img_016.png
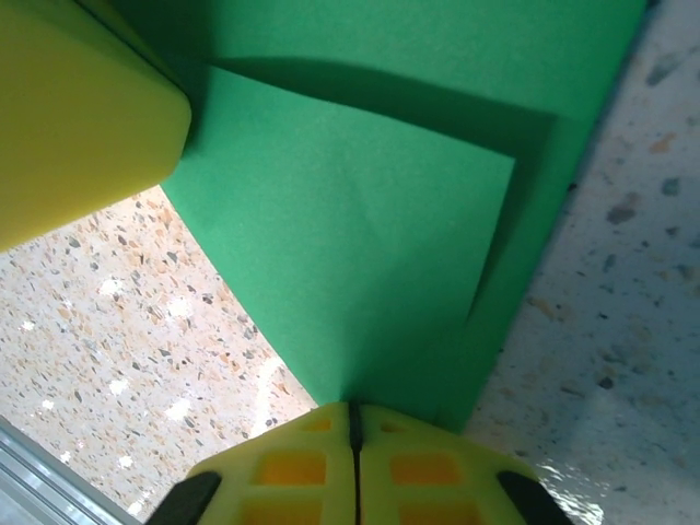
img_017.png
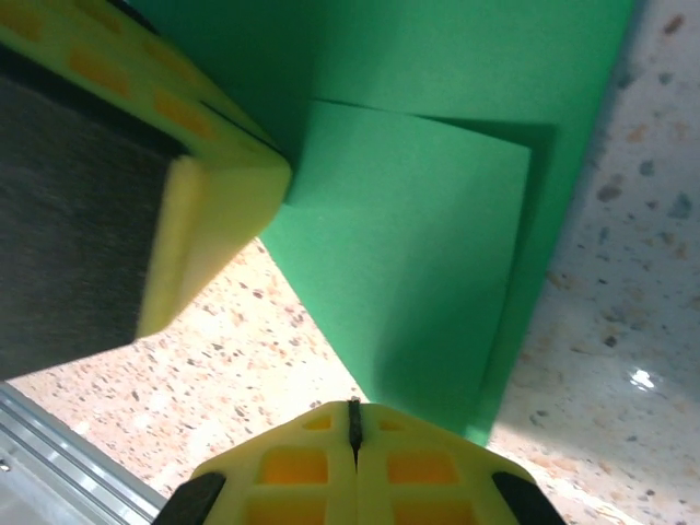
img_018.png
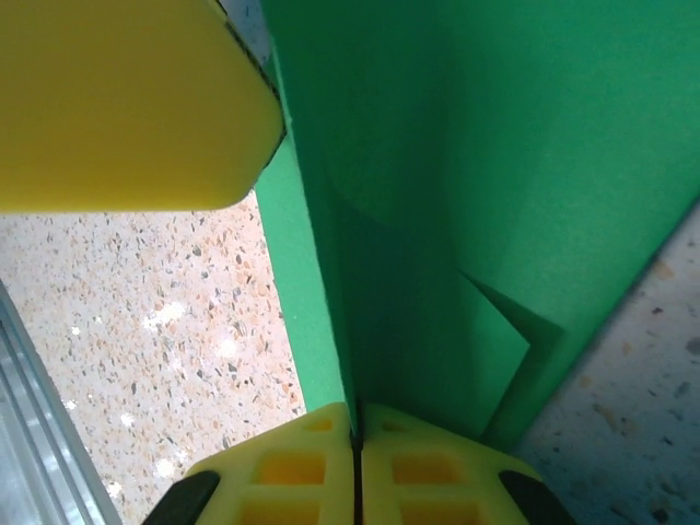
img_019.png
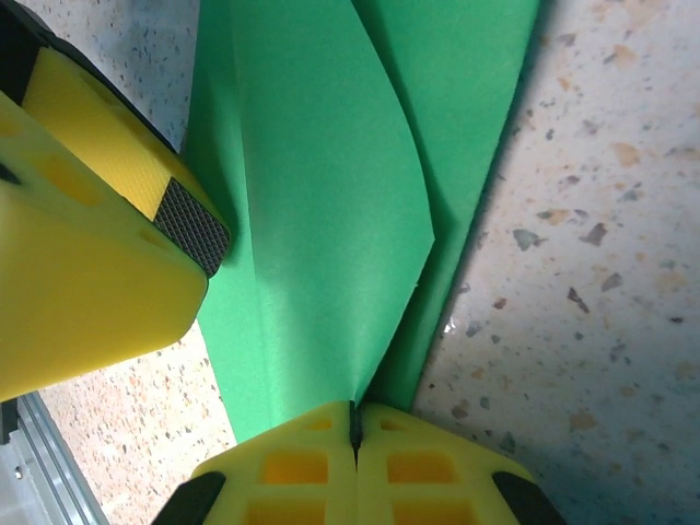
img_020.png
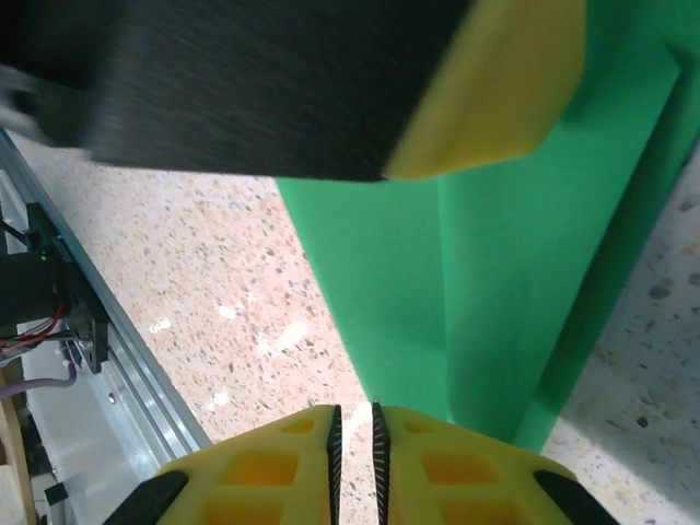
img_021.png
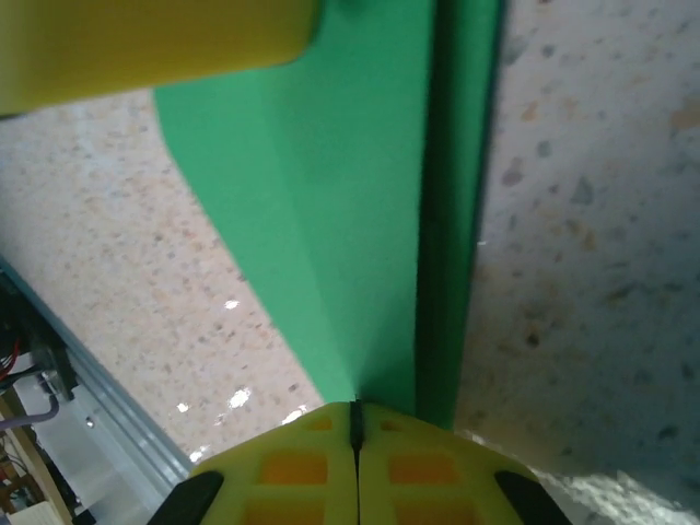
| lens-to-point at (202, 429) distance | 7.6 in |
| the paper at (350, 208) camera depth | 3.2 in |
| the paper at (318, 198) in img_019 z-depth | 3.4 in |
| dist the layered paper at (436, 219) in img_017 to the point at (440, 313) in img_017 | 0.8 in |
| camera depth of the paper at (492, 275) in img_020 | 4.0 in |
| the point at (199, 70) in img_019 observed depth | 4.5 in |
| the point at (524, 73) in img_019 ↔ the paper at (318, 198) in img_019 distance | 1.7 in |
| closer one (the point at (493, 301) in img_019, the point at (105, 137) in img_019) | the point at (493, 301) in img_019 |
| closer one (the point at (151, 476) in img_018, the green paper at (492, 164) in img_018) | the green paper at (492, 164) in img_018 |
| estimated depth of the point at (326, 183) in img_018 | 3.8 in |
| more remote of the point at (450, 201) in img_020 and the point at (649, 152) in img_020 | the point at (450, 201) in img_020 |
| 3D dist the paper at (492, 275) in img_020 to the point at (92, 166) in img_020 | 11.9 in |
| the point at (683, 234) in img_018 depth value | 2.4 in |
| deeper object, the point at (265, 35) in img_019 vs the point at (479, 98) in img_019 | the point at (265, 35) in img_019 |
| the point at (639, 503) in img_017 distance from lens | 3.4 in |
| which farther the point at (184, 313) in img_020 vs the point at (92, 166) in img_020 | the point at (92, 166) in img_020 |
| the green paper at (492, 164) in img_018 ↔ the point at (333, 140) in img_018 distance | 1.5 in |
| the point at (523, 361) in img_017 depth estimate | 3.4 in |
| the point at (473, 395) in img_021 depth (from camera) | 3.3 in |
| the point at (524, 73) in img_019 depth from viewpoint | 2.6 in |
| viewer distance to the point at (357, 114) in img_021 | 2.8 in |
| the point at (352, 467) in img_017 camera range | 2.5 in |
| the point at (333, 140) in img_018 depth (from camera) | 3.7 in |
